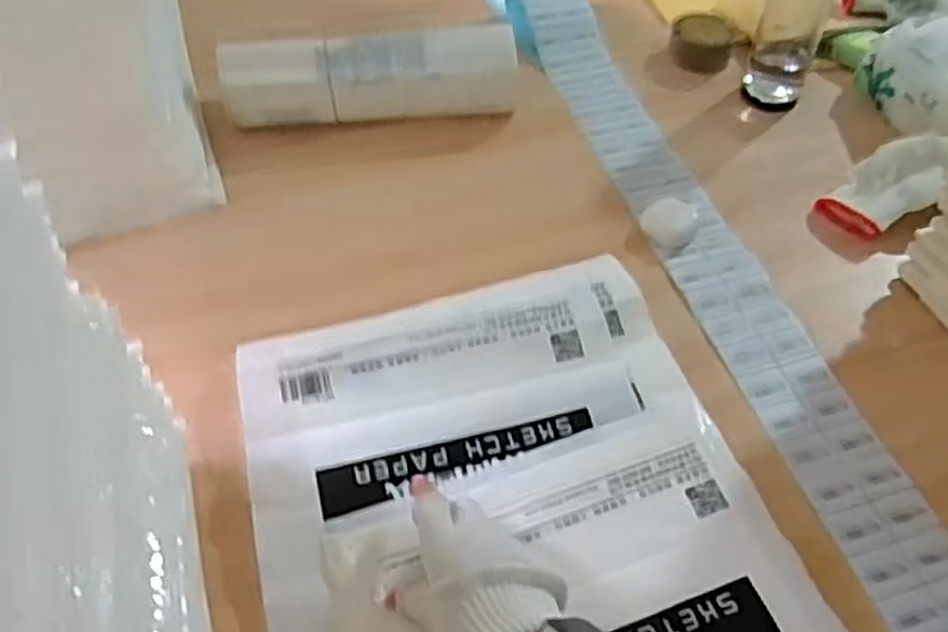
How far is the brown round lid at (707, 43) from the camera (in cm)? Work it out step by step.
Opposite edges: (669, 41), (736, 41)
True size ~ 7.9 cm
Size in pixels = 736 - 669 = 67 px
Focal length ~ 820 px
Distance from the camera = focal length * true size / size in pixels = 820 * 7.9 / 67 = 96.7 cm
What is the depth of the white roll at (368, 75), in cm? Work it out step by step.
Opposite edges: (220, 90), (519, 66)
True size ~ 31.0 cm
Size in pixels = sqrt((519 - 220)**2 + (90 - 66)**2) = 300 px
Distance from the camera = focal length * true size / size in pixels = 820 * 31.0 / 300 = 84.7 cm
